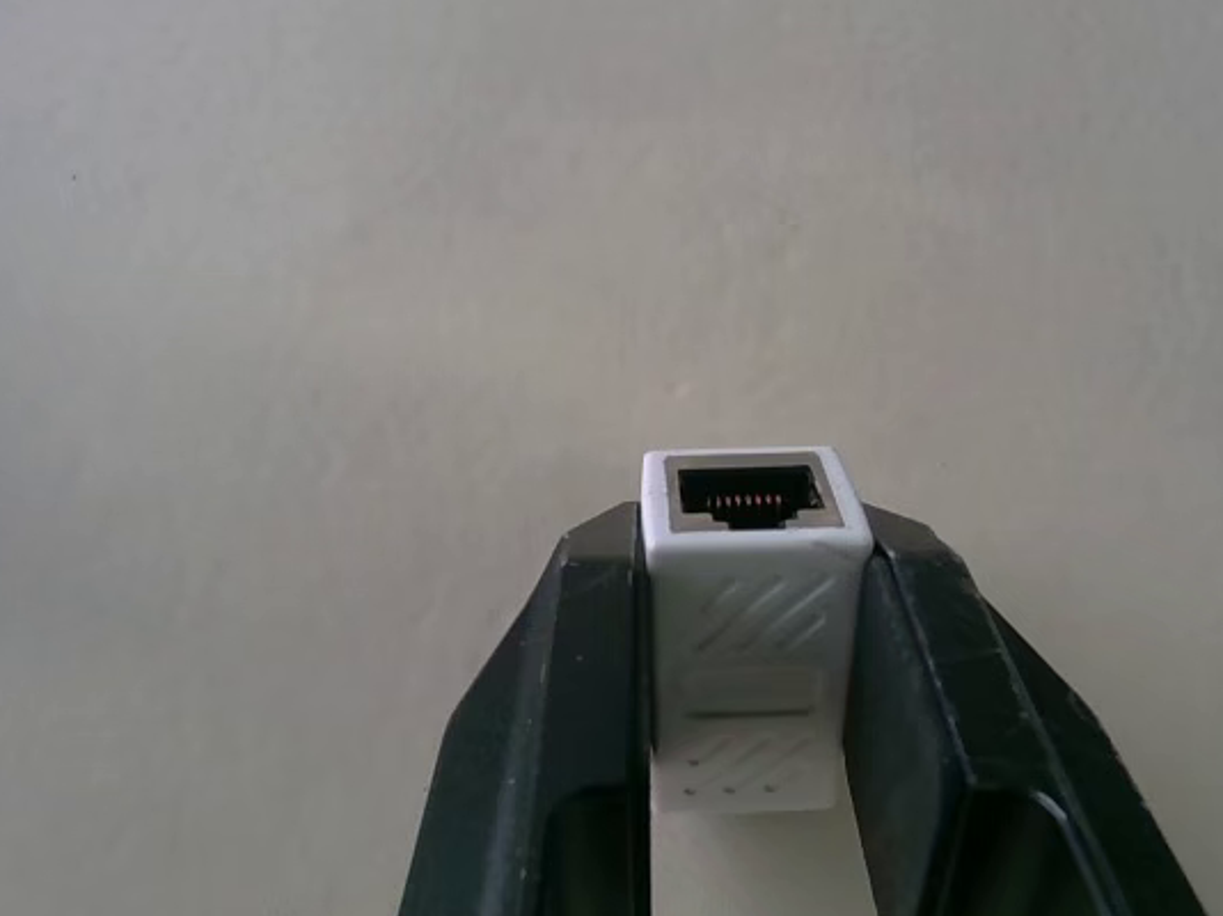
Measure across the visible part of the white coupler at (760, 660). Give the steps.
Physical size ≈ 3.7 cm
Edges: (755, 450), (764, 812)
Size in pixels = √((764 - 755)² + (812 - 450)²) = 362 px
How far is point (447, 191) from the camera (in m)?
0.135
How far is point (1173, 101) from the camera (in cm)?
15.2
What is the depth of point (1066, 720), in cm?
6.5
